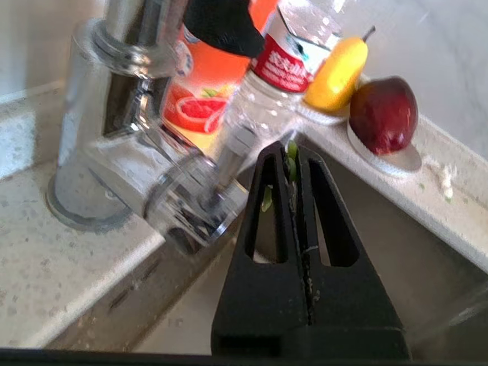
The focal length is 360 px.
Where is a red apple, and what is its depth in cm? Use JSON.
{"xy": [384, 107], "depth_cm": 41.8}
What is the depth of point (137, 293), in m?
0.28
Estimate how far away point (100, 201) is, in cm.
21.2
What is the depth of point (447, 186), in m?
0.47
